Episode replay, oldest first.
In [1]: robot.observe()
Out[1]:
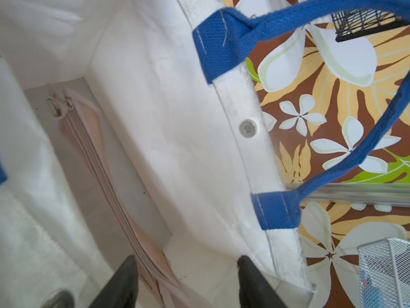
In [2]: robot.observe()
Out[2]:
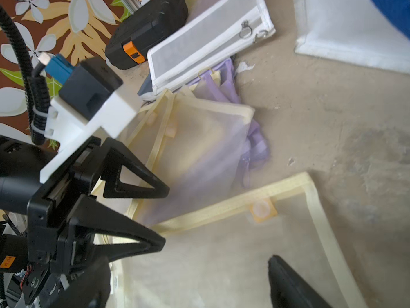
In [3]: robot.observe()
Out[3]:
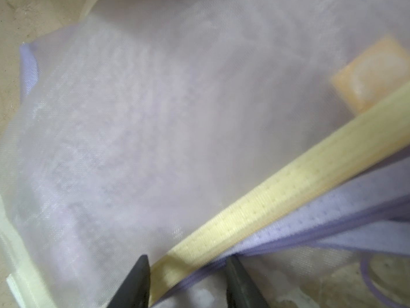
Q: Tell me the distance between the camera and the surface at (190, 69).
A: 10.5 cm
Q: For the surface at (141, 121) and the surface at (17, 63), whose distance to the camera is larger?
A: the surface at (17, 63)
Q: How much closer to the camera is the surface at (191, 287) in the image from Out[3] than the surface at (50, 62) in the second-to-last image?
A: 2.1 cm
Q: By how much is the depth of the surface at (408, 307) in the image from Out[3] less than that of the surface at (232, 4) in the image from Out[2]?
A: 22.8 cm
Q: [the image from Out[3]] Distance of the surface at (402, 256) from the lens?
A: 8.8 cm
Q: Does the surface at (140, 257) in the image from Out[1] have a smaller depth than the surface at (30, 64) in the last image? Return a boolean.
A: false
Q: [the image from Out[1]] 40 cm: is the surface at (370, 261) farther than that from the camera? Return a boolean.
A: false
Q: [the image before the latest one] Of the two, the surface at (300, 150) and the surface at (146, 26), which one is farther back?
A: the surface at (146, 26)
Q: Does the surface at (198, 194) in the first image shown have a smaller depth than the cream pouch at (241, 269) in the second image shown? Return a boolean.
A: false
